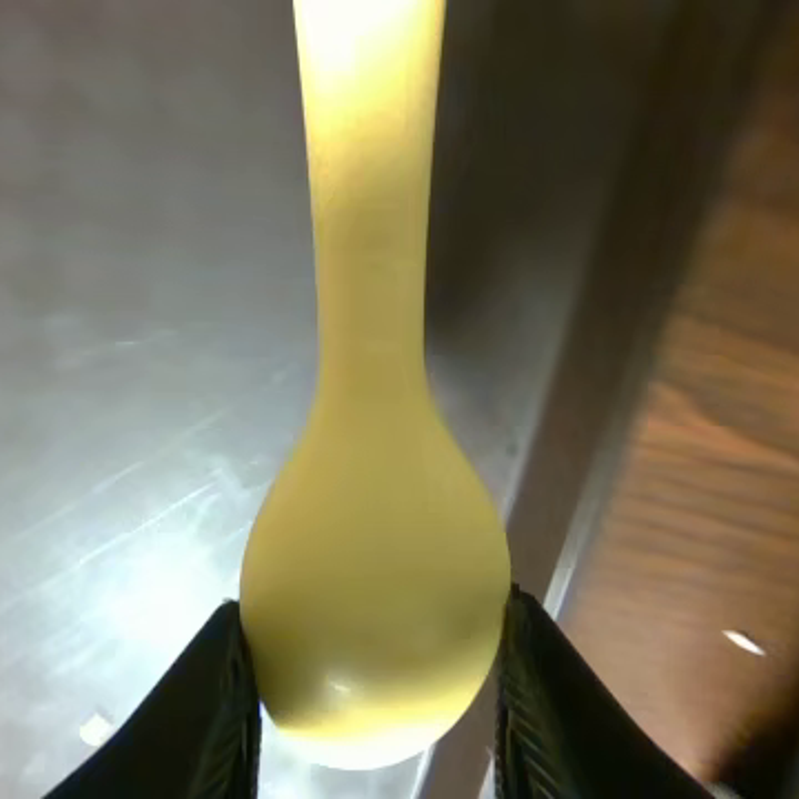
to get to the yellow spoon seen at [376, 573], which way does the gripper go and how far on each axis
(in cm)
0.2 cm to the right / 1.7 cm up / 0.4 cm back.
